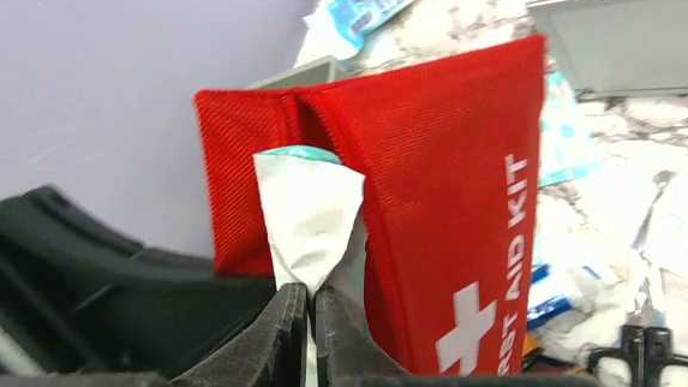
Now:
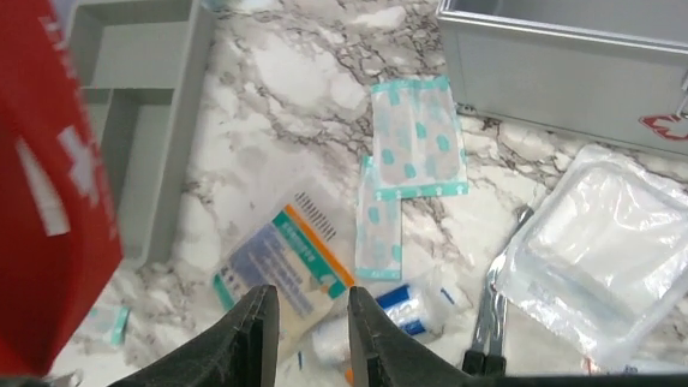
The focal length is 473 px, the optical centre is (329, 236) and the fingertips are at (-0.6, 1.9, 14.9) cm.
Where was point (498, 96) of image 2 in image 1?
[610, 69]
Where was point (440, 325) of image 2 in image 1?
[589, 302]
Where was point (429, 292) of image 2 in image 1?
[571, 271]
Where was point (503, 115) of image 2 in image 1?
[625, 90]
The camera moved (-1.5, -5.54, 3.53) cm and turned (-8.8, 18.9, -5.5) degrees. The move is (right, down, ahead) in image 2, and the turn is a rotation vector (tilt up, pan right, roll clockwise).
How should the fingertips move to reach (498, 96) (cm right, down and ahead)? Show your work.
Same point in image 1: (610, 69)
Lens distortion: small
With the camera's turn undone = (610, 69) rotated by (8.8, -18.9, 5.5) degrees = (454, 30)
Disparity in y = 30 - 96 = -66 px
Pixels from centre = 30 - 236 = -206 px
Depth = (focal length * move down - pixels from centre * move ahead) / disparity = (473 * (-5.54) - (-206) * 3.53) / (-66) = (-2620.42 - (-727.18)) / (-66) = -1893.24 / (-66) = 28.7 cm
Right of the camera ≈ 10.4 cm
Down from the camera ≈ -8.5 cm
Offset = (right, down, depth) - fingertips = (10.4, -8.5, 28.7) - (-0.6, 1.9, 14.9) = (11.0, -10.4, 13.8) cm
Would closing now pinch that exact spot? no
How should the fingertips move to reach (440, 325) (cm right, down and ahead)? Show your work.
Same point in image 1: (589, 302)
Lens distortion: small
With the camera's turn undone = (589, 302) rotated by (8.8, -18.9, 5.5) degrees = (407, 240)
Disparity in y = 240 - 325 = -85 px
Pixels from centre = 240 - 236 = 4 px
Depth = (focal length * move down - pixels from centre * move ahead) / disparity = (473 * (-5.54) - 4 * 3.53) / (-85) = (-2620.42 - 14.12) / (-85) = -2634.54 / (-85) = 31.0 cm
Right of the camera = (x - centre x) * depth / focal length = (440 - 329) * 31.0 / 473 = 7.3 cm
Down from the camera = (y - centre y) * depth / focal length = (325 - 236) * 31.0 / 473 = 5.8 cm
Offset = (right, down, depth) - fingertips = (7.3, 5.8, 31.0) - (-0.6, 1.9, 14.9) = (7.9, 3.9, 16.1) cm
Would closing now pinch that exact spot? no
